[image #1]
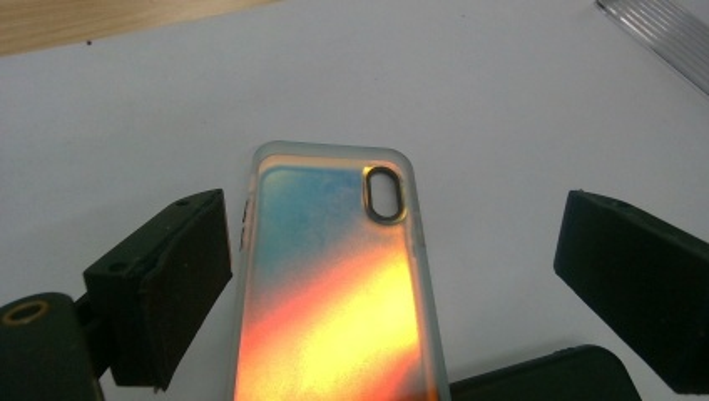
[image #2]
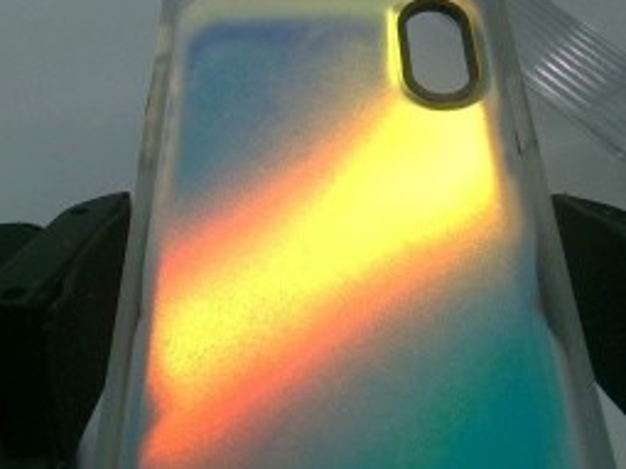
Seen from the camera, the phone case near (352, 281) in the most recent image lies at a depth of 83 millimetres.
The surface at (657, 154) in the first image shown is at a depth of 231 millimetres.
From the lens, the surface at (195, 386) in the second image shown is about 77 millimetres away.
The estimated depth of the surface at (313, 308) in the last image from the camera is 82 millimetres.
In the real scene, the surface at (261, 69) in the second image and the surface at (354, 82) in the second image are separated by 17 millimetres, point to point.
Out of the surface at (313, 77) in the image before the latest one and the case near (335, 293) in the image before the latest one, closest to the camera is the case near (335, 293) in the image before the latest one.
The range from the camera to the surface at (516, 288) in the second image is 82 millimetres.
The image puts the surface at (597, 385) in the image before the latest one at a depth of 144 millimetres.
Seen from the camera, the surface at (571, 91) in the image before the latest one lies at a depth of 243 millimetres.
